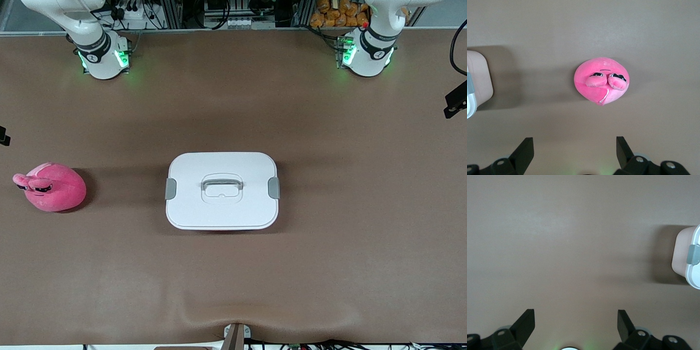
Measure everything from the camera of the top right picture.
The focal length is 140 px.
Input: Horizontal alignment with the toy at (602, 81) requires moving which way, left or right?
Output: Right
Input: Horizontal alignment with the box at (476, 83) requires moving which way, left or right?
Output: Left
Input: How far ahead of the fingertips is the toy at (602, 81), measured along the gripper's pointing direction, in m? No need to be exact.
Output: 0.21 m
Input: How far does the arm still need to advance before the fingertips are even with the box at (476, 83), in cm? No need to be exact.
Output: 29 cm
